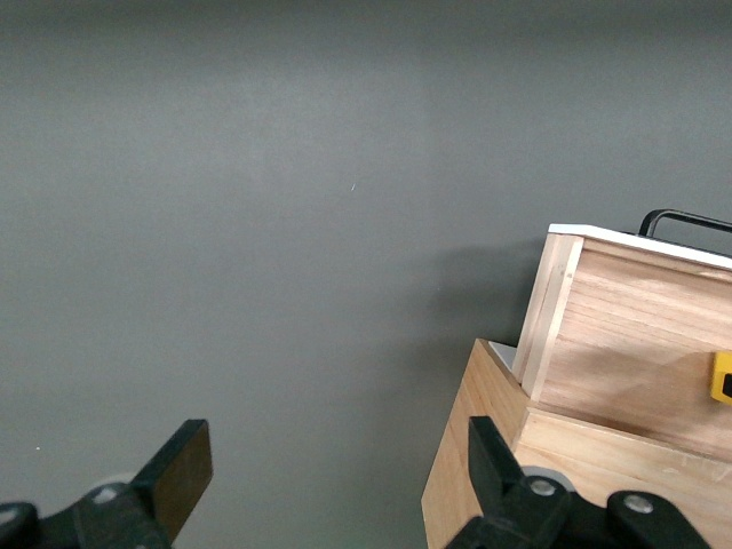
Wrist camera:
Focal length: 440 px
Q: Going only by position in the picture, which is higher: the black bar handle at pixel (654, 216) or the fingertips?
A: the black bar handle at pixel (654, 216)
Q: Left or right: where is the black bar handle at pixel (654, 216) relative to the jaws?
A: right
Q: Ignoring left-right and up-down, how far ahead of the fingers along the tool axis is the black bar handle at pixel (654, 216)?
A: about 25.9 centimetres
